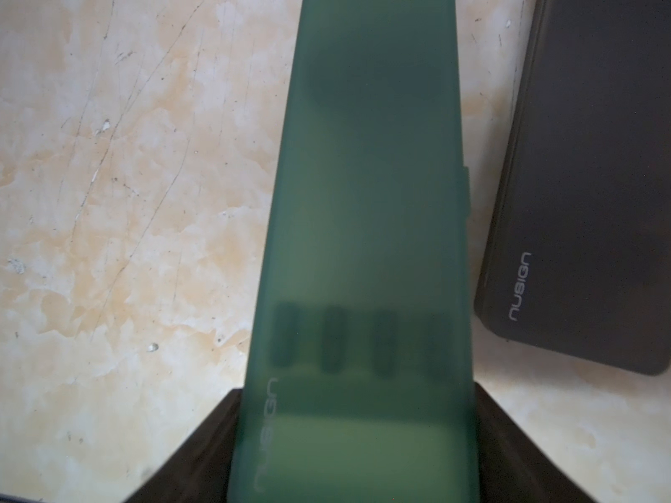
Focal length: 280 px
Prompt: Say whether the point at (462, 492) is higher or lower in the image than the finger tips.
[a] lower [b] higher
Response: a

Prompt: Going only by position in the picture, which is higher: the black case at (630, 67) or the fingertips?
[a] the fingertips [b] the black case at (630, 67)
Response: b

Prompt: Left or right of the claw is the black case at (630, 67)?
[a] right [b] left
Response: a

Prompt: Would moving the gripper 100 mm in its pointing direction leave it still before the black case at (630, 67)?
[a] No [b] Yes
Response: a

